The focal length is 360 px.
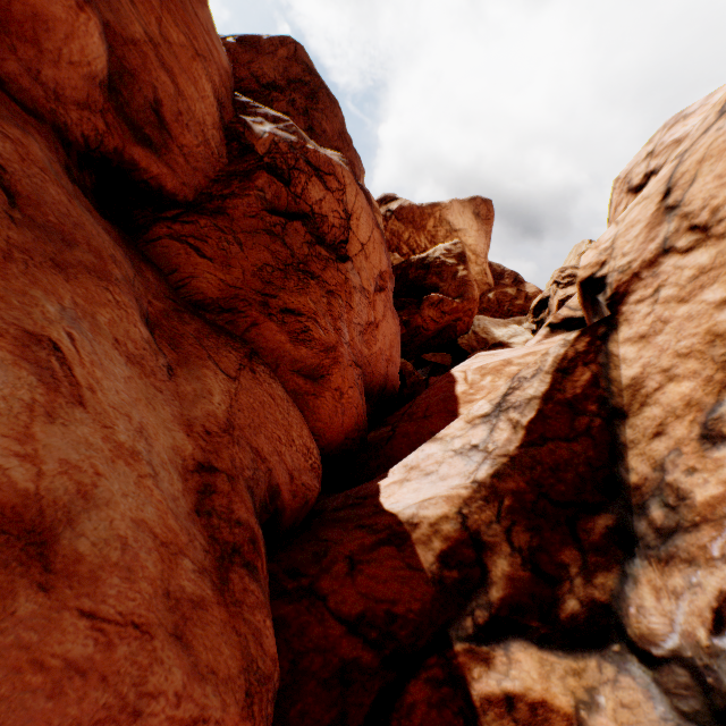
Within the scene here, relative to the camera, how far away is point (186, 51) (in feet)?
45.5

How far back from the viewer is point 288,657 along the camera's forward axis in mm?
6309

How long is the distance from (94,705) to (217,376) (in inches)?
228

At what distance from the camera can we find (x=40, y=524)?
344 centimetres

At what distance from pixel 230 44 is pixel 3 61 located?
3409 cm

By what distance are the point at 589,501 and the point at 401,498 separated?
4049mm

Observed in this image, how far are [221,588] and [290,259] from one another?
11967 mm

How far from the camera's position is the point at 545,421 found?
28.3 ft

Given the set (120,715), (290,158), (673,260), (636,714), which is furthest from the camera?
(290,158)

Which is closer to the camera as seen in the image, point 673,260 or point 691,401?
point 691,401

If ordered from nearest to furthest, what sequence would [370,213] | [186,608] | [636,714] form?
[186,608], [636,714], [370,213]

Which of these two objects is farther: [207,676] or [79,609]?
[207,676]

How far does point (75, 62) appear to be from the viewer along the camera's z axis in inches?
372

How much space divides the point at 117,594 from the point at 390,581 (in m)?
5.03

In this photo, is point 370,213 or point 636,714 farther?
point 370,213

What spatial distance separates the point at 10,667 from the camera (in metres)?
2.66

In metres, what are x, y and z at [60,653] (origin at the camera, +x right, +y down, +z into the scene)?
(-2.45, 2.36, 2.94)

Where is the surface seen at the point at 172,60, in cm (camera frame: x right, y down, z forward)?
(-693, -1102, 1323)

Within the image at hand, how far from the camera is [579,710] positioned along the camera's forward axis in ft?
19.9

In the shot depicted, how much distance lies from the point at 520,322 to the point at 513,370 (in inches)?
1205

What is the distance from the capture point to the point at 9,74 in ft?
28.0

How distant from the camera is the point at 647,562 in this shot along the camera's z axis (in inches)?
272

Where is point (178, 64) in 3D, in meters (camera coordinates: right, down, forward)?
(-6.82, -11.06, 13.44)
